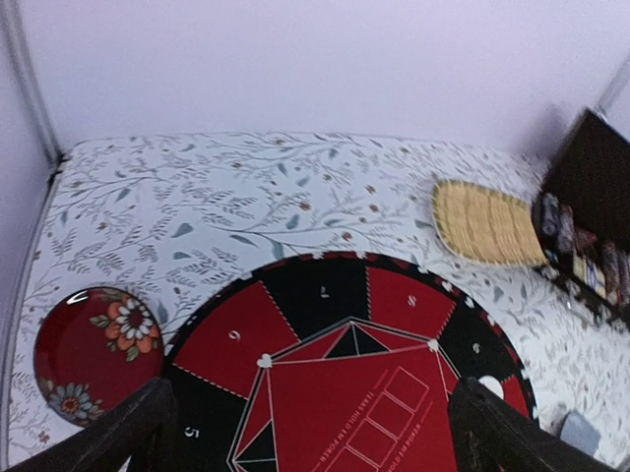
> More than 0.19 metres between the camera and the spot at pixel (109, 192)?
yep
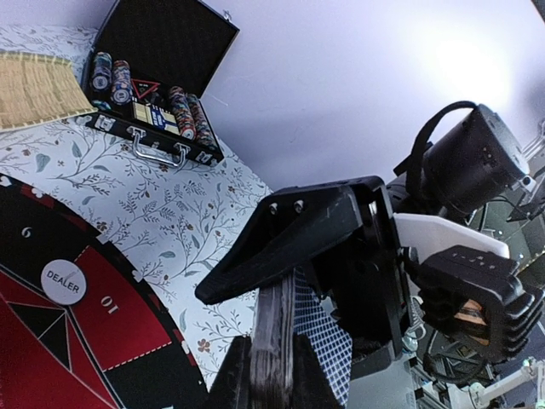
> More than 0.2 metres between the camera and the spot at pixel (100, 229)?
yep
